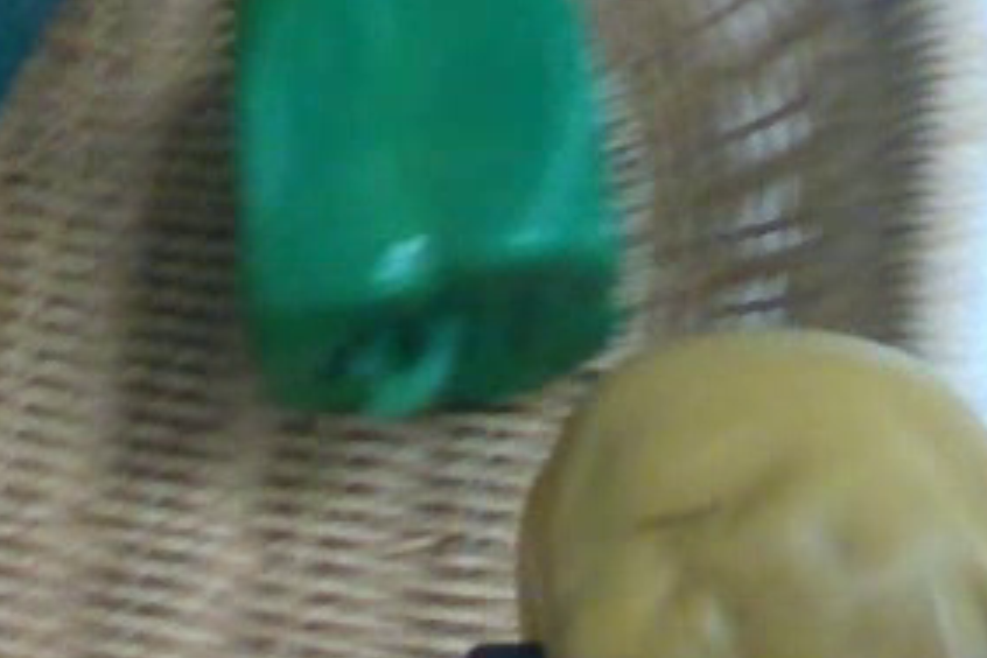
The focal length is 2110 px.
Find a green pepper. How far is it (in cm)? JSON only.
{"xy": [425, 208], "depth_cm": 32.7}
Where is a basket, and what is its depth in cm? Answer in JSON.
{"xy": [61, 603], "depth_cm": 37.7}
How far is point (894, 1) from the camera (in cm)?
33.5
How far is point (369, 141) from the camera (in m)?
0.331
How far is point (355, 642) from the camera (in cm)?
37.4
